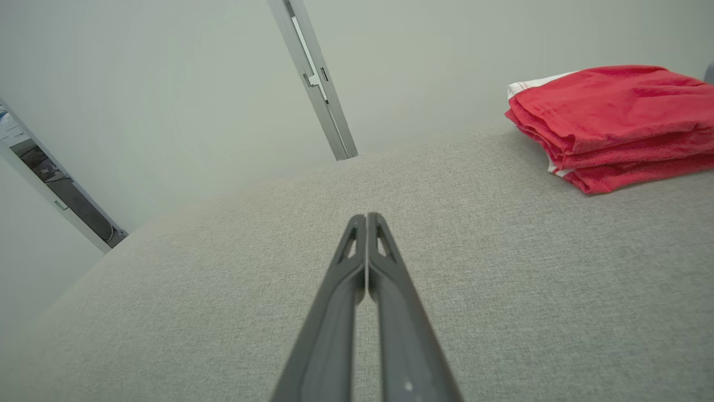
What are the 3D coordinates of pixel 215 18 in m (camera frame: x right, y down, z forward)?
(-0.358, -0.464, 0.685)

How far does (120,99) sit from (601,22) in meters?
1.32

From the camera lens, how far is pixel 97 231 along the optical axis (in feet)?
3.45

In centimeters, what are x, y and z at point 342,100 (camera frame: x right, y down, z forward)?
(-4.0, -28.0, 77.1)

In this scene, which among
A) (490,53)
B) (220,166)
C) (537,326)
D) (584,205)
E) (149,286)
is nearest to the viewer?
(537,326)

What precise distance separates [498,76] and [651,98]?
512 mm

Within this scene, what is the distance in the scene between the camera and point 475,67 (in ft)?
2.25

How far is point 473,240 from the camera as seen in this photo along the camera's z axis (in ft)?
0.80

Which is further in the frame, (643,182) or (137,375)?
(137,375)

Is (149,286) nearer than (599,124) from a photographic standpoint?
No

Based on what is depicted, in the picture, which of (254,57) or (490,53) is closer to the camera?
(490,53)

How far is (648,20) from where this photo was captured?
58.4cm

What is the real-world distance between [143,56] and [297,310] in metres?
0.90

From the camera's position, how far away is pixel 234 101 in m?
0.81

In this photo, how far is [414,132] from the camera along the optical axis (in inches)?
31.41

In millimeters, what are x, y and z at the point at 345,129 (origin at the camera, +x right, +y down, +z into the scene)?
(-34, -209, 818)

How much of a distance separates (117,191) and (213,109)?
59.2cm

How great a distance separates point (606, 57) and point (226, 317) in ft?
3.09

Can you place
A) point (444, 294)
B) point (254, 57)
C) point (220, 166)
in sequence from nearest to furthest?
point (444, 294) < point (254, 57) < point (220, 166)

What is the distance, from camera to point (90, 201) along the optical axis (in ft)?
3.48

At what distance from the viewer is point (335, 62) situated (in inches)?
28.28

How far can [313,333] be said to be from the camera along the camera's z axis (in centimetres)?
6.1

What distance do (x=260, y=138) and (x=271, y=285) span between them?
2.210ft
